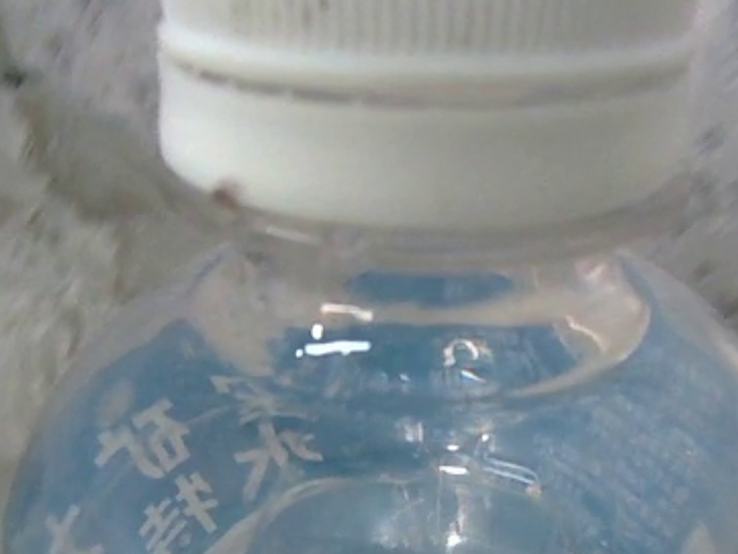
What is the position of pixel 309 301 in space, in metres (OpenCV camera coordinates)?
(-0.008, 0.003, 0.106)

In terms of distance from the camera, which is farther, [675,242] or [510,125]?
[675,242]

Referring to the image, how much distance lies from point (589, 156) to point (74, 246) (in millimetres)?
609

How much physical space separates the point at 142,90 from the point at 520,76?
27.42 inches

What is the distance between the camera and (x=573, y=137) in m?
0.096

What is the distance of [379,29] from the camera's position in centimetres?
8.9

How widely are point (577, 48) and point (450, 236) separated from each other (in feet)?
0.087

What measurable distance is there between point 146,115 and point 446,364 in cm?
69.7

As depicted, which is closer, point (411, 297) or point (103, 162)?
point (411, 297)

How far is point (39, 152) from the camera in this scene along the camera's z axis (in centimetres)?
72.9

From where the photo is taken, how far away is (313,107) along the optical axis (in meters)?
0.093

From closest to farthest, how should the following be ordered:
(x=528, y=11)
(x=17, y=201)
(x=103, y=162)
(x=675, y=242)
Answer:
(x=528, y=11)
(x=675, y=242)
(x=17, y=201)
(x=103, y=162)

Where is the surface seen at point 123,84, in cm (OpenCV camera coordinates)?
(-22.2, -17.4, 74.5)

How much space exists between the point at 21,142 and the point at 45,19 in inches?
4.71

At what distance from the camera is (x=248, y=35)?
91 millimetres

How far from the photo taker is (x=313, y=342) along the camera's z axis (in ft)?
0.351

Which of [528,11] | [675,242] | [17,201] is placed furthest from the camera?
[17,201]

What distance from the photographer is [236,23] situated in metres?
0.091

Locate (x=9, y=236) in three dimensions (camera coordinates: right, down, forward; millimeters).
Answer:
(-288, -32, 651)

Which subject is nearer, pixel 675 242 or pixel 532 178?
pixel 532 178

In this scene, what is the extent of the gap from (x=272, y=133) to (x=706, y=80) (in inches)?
15.53

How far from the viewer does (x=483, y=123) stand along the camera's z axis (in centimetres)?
9.3

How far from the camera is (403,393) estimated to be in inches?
4.21
